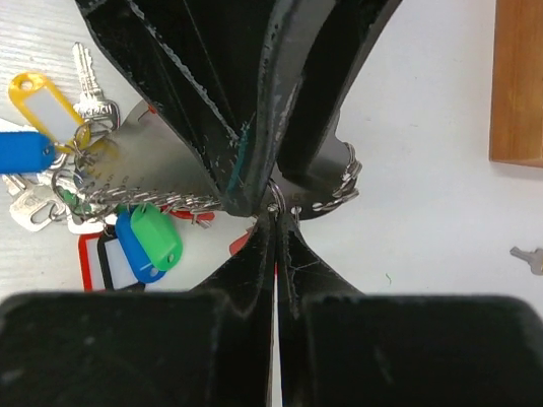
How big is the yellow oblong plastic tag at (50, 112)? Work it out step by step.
Real span ≈ 4.2 cm
Endpoints: (17, 75), (72, 138)
Span in the image = √((72 - 17)² + (138 - 75)²) = 84 px
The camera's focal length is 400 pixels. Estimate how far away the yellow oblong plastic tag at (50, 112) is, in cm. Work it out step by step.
Depth = focal length × real span / span in the image = 400 × 4.2 / 84 = 20.0 cm
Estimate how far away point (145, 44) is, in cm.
11.5
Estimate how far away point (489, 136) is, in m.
0.348
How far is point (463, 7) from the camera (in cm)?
33.5
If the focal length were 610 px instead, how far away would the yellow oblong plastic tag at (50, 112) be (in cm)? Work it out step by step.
Depth = focal length × real span / span in the image = 610 × 4.2 / 84 = 30.5 cm
